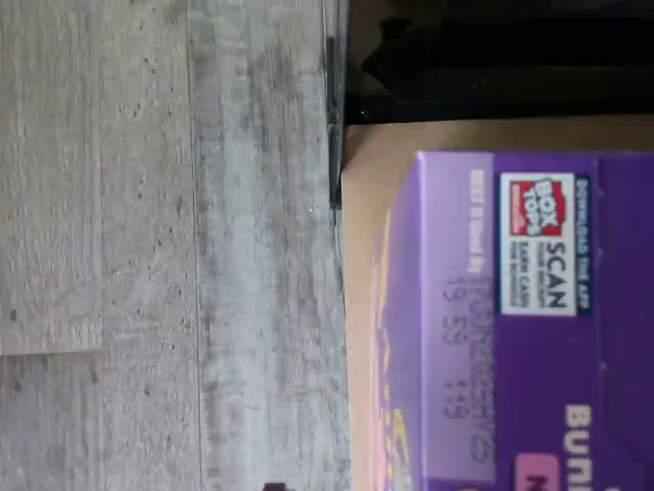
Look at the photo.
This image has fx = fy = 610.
Q: If I'm looking through this camera, how far away is pixel [575, 281]?
A: 10.8 centimetres
Q: What's the z-distance of pixel [109, 65] from the camera?
A: 39.1 centimetres
Q: Determine whether pixel [556, 204] or pixel [6, 87] is closer to the camera.
A: pixel [556, 204]
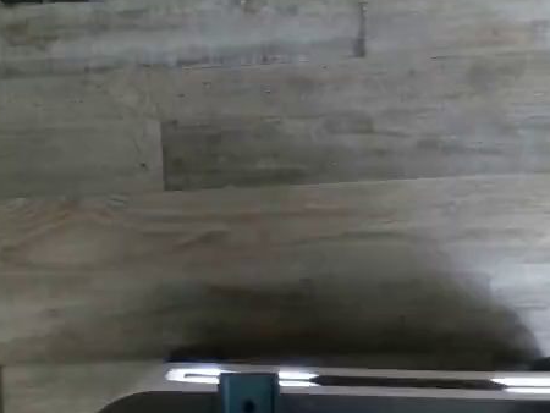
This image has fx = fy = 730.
Q: If I'm looking through this camera, how far away is pixel [544, 315]?
A: 84.2 centimetres
Q: What's the z-distance of pixel [438, 303] from the camera?
A: 84.4 centimetres
Q: Determine whether pixel [88, 273] or pixel [499, 407] is closer to the camera.
A: pixel [499, 407]
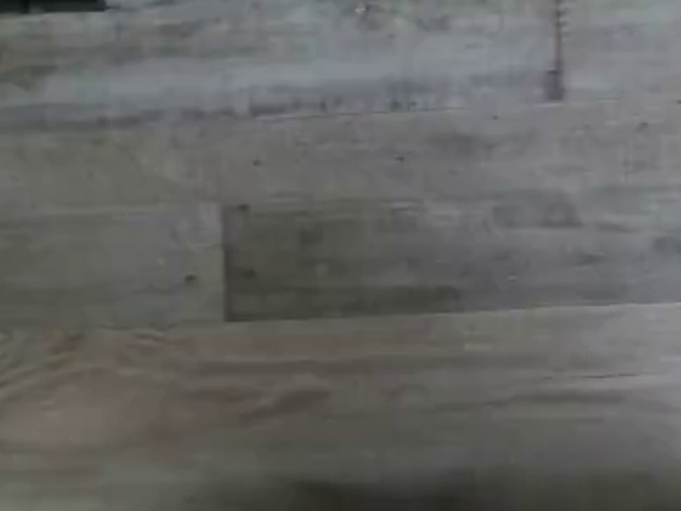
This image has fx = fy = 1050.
Q: If I'm looking through this camera, how far away is pixel [585, 391]?
A: 72.2 centimetres
Q: What's the z-distance of pixel [296, 51] from the camera?
A: 74.9 centimetres
